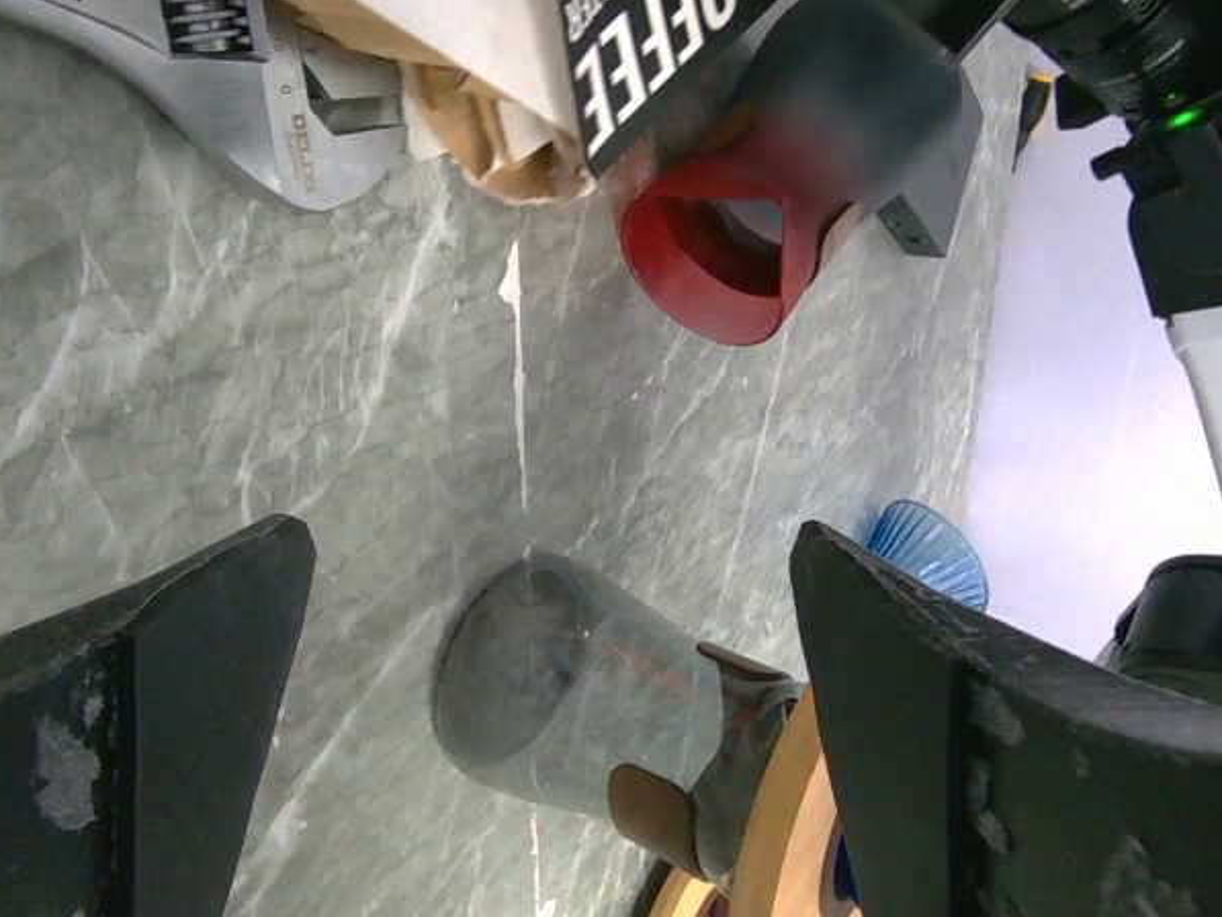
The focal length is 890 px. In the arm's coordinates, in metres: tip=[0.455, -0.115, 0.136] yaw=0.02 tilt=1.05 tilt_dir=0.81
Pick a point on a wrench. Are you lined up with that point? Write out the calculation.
Wrench: at (209, 58)
Going straight down, the gripper lands at: (188, 430)
Error right in the image ≈ 0.004 m
Error up in the image ≈ 0.087 m
Image right, in the arm's axes = (cos(yaw), sin(yaw)) = (cos(0.02), sin(0.02)) = (1.000, 0.020)
Image up, in the arm's axes = (-sin(yaw), cos(yaw)) = (-0.020, 1.000)
Move = error right × image right + error up × image up = 0.004 × (1.000, 0.020) + 0.087 × (-0.020, 1.000) = (0.002, 0.087) m
New position = tip + move = (0.455, -0.115) + (0.002, 0.087) = (0.457, -0.028) m
Length of the move = √(0.002² + 0.087²) = 0.087 m
Lined up (within 0.02 m)? 0.087 ≥ 0.02, so no
